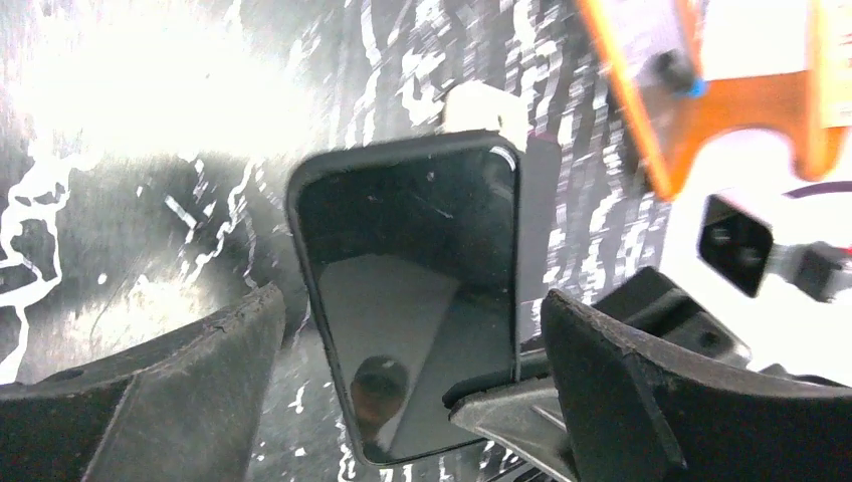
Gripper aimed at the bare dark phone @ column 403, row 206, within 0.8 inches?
No
